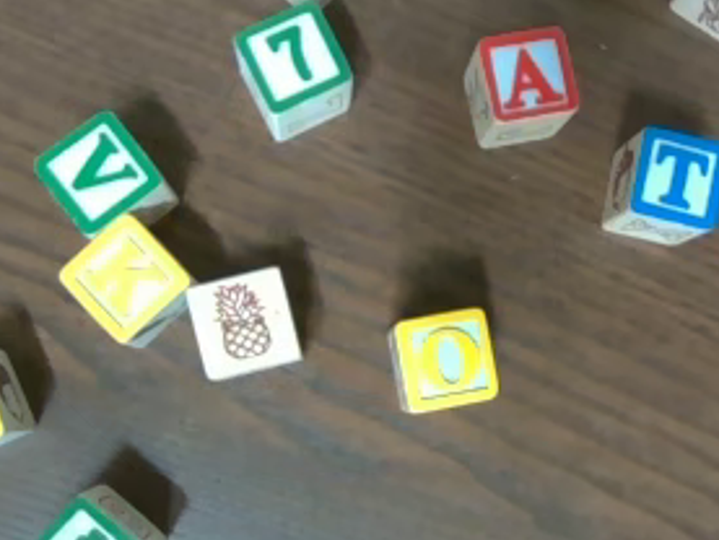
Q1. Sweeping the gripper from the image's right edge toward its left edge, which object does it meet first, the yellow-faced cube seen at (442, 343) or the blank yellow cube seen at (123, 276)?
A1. The yellow-faced cube

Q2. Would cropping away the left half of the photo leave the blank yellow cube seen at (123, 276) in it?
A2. No

